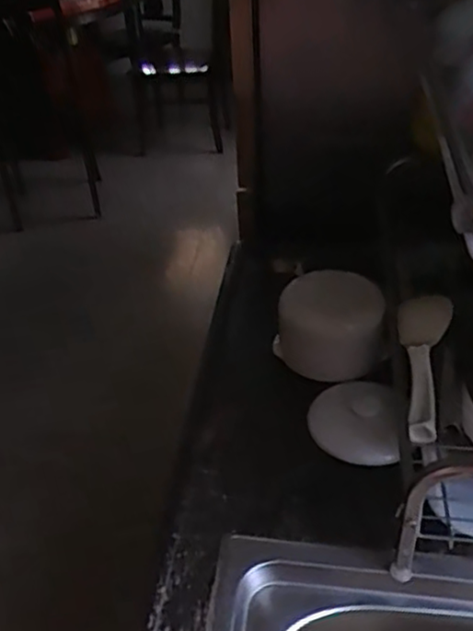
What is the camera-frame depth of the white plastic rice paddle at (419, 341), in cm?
66.7
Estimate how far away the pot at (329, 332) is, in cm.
76.8
